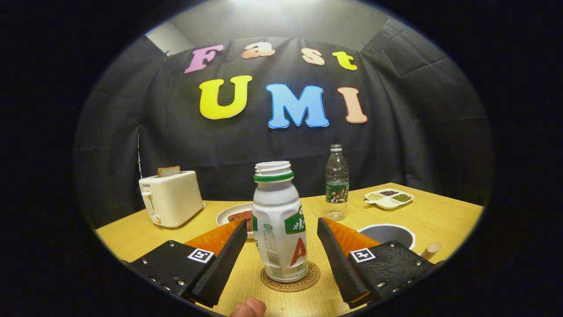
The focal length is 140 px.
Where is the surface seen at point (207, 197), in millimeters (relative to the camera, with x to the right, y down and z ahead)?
(-399, 194, 635)

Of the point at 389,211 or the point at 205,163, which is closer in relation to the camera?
the point at 389,211

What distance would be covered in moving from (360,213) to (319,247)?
191 millimetres

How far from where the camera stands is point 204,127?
62.6 cm

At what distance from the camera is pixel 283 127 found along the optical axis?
2.298 feet

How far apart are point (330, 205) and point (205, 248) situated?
1.046 ft

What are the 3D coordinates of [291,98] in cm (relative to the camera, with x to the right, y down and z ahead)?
(3.0, -40.2, 70.3)

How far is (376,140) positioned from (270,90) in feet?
2.296

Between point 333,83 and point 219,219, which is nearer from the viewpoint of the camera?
point 219,219

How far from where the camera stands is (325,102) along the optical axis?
726 mm

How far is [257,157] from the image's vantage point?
681mm

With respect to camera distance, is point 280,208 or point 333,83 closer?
point 280,208

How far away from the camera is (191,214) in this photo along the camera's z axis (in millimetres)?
321

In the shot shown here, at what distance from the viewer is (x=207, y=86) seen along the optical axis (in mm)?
619

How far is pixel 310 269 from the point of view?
0.478 feet

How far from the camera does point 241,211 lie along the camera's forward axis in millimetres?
370

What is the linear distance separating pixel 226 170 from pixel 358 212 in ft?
1.944
